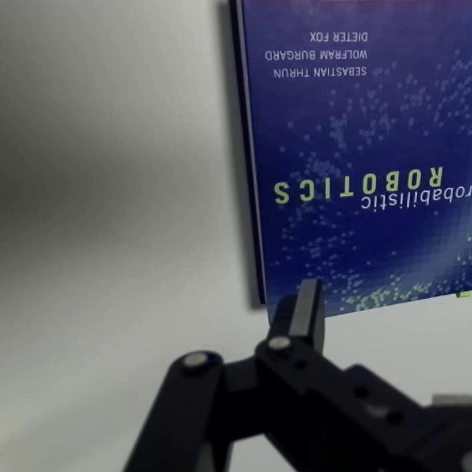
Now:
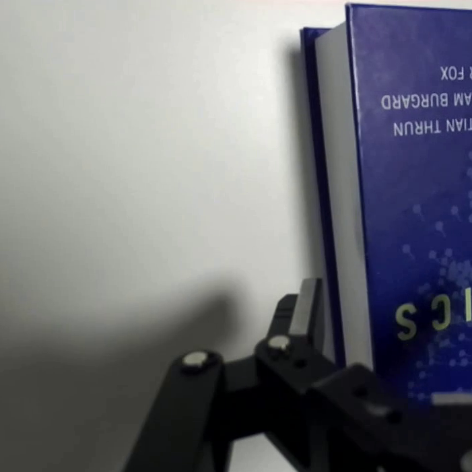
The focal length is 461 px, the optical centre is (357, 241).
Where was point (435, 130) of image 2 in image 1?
[305, 75]
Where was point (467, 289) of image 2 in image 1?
[327, 178]
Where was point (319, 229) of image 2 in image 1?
[239, 125]
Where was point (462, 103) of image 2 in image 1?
[327, 57]
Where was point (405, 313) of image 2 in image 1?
[281, 187]
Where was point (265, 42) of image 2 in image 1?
out of view
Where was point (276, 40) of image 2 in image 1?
out of view
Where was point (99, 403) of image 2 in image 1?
[103, 211]
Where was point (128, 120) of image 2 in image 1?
[113, 47]
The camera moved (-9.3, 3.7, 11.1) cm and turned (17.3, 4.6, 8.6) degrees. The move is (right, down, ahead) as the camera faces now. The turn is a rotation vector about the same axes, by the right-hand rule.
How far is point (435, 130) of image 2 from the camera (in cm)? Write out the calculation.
In image 1: (305, 75)
Lens distortion: small
Without the rotation = (305, 75) rotated by (-17.3, -4.6, -8.6) degrees = (258, 231)
Parallax in x = 258 - 435 = -177 px
Pixels from centre = 258 - 357 = -99 px
Depth = (focal length * move right - pixels from centre * move ahead) / parallax = (461 * (-9.3) - (-99) * 11.1) / (-177) = (-4287.3 - (-1098.9)) / (-177) = -3188.4 / (-177) = 18.0 cm
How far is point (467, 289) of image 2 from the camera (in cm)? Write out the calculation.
In image 1: (327, 178)
Lens distortion: small
Without the rotation = (327, 178) rotated by (-17.3, -4.6, -8.6) degrees = (290, 326)
Parallax in x = 290 - 467 = -177 px
Pixels from centre = 290 - 357 = -67 px
Depth = (focal length * move right - pixels from centre * move ahead) / parallax = (461 * (-9.3) - (-67) * 11.1) / (-177) = (-4287.3 - (-743.7)) / (-177) = -3543.6 / (-177) = 20.0 cm
